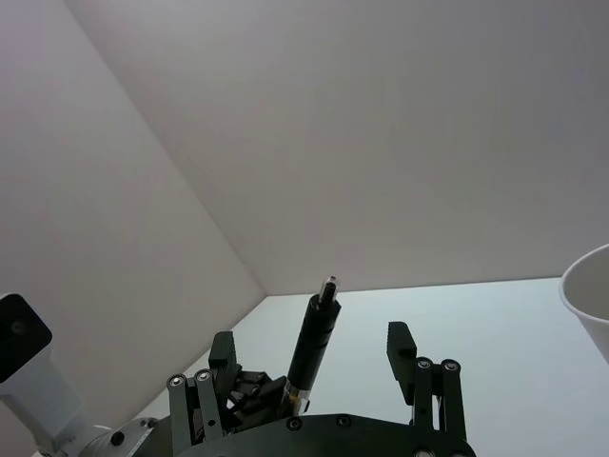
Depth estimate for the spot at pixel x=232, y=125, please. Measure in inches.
24.5 inches, roughly.

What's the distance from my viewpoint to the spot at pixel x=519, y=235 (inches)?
16.2 inches from the camera.

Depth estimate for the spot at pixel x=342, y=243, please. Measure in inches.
About 24.4 inches from the camera.

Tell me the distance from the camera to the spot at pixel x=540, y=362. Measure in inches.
I'd estimate 12.8 inches.

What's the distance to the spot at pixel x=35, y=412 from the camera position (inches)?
Estimated at 9.4 inches.

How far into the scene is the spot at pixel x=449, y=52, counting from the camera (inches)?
I'd say 13.8 inches.

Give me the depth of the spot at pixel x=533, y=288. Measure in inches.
Depth: 16.3 inches.

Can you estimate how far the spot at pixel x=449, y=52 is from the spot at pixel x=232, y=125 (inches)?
I'd say 14.6 inches.

